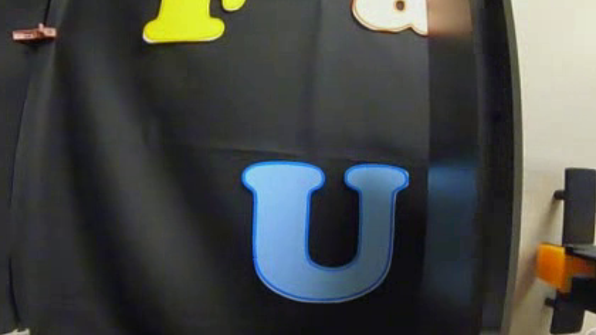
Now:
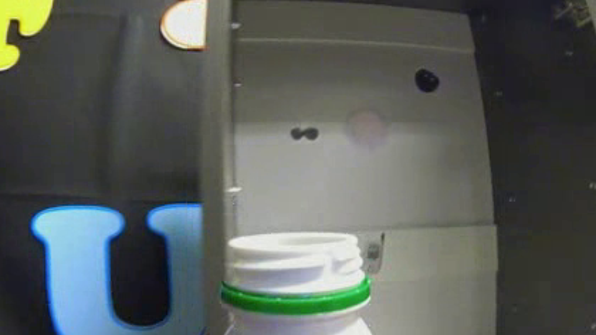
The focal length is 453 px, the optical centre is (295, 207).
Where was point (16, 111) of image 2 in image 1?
[222, 76]
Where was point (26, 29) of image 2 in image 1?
[228, 4]
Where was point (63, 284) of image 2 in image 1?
[266, 229]
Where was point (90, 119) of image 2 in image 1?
[295, 89]
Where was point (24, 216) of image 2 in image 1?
[236, 168]
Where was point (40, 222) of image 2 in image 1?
[250, 174]
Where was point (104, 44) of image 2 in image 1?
[301, 21]
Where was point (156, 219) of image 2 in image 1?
[352, 176]
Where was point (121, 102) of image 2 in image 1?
[323, 76]
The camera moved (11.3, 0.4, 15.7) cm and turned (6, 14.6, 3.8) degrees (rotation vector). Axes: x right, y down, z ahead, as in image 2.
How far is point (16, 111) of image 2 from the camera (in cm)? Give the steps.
Match in image 1: (222, 76)
Lens distortion: too large to triangulate
Depth by eye: about 66.8 cm
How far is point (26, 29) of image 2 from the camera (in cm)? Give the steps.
Match in image 1: (228, 4)
Lens distortion: too large to triangulate
Depth by eye: about 68.7 cm
